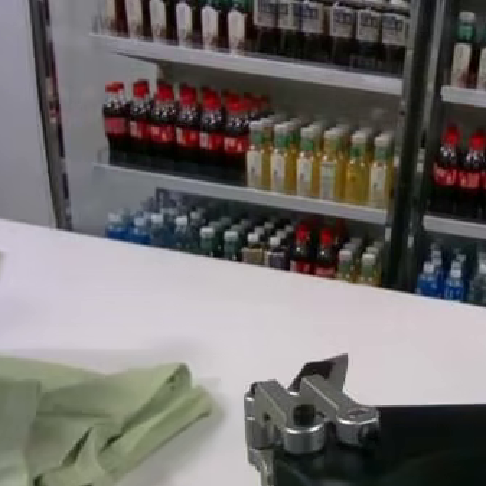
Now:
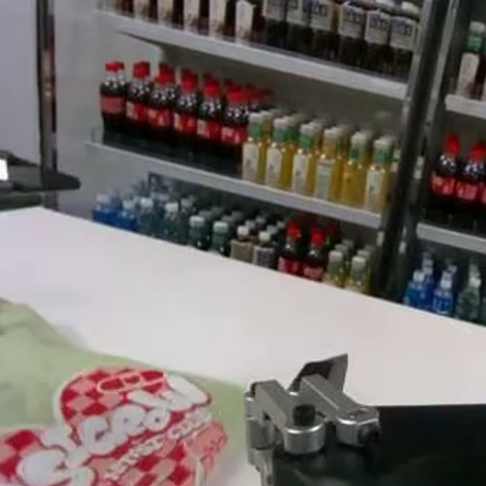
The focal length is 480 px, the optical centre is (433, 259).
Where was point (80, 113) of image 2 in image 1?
[85, 136]
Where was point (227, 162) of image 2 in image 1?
[232, 172]
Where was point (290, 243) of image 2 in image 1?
[300, 245]
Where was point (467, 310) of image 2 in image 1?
[479, 297]
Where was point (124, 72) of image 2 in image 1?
[124, 92]
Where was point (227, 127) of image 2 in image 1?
[229, 137]
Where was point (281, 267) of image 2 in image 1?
[292, 269]
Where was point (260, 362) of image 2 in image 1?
[288, 358]
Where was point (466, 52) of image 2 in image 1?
[458, 42]
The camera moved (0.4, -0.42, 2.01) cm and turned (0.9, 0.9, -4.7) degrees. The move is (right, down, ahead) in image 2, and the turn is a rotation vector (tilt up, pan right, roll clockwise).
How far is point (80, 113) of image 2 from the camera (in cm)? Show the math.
In image 1: (85, 136)
Lens distortion: too large to triangulate
Depth by eye ≈ 134.8 cm
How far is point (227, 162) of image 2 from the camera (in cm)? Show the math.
In image 1: (232, 172)
Lens distortion: small
Without the rotation = (232, 172) rotated by (-0.9, -0.9, 4.7) degrees = (231, 163)
Parallax in x = 231 - 227 = 4 px, too small to triangulate
Depth by eye ≈ 139.5 cm
